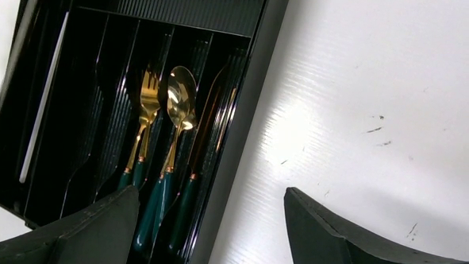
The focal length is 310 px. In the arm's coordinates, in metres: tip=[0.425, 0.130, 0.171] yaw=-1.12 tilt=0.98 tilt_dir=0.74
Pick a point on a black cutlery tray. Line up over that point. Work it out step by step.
Black cutlery tray: at (136, 18)
Spot straight below the gripper: (279, 181)
Gap right in the picture ≈ -0.130 m
Gap up in the picture ≈ 0.156 m
Picture right, in the arm's axes = (cos(yaw), sin(yaw)) = (cos(-1.12), sin(-1.12)) = (0.436, -0.900)
Picture up, in the arm's axes = (-sin(yaw), cos(yaw)) = (0.900, 0.436)
Move = gap right · picture right + gap up · picture up = -0.130 · (0.436, -0.900) + 0.156 · (0.900, 0.436) = (0.084, 0.185) m
Target = tip + move = (0.425, 0.130) + (0.084, 0.185) = (0.509, 0.315) m
Length of the move = √(0.084² + 0.185²) = 0.203 m
Lined up before moving (within 0.02 m)? 0.203 ≥ 0.02, so no
